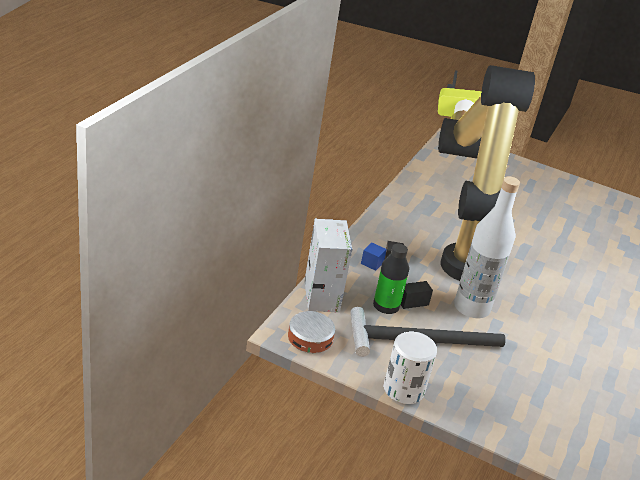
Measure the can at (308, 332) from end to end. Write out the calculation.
True size ≈ 8.4 cm
Edges: (288, 332), (334, 332)
Apparent size = 334 - 288 = 46 px
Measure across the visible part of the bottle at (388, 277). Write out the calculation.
True size ≈ 5.2 cm
Edges: (379, 275), (405, 281)
Apparent size = √((405 - 379)² + (281 - 275)²) = 27 px
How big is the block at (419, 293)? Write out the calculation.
True size ≈ 6.1 cm
Edges: (403, 296), (432, 292)
Apparent size = √((432 - 403)² + (296 - 292)²) = 29 px
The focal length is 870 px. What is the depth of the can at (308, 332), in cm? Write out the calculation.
Depth = focal length · true size / apparent size = 870 · 8.4 / 46 = 158.9 cm
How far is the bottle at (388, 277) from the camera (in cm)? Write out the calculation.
Depth = focal length · true size / apparent size = 870 · 5.2 / 27 = 167.6 cm
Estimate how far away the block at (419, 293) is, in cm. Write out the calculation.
Depth = focal length · true size / apparent size = 870 · 6.1 / 29 = 183.0 cm
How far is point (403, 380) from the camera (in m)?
1.478
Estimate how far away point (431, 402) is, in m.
1.525
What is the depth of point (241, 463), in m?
2.410
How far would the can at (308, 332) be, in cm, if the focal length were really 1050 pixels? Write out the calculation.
Depth = focal length · true size / apparent size = 1050 · 8.4 / 46 = 191.7 cm
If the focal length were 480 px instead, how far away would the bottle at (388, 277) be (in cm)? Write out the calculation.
Depth = focal length · true size / apparent size = 480 · 5.2 / 27 = 92.4 cm
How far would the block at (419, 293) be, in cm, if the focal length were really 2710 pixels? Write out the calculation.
Depth = focal length · true size / apparent size = 2710 · 6.1 / 29 = 570.0 cm
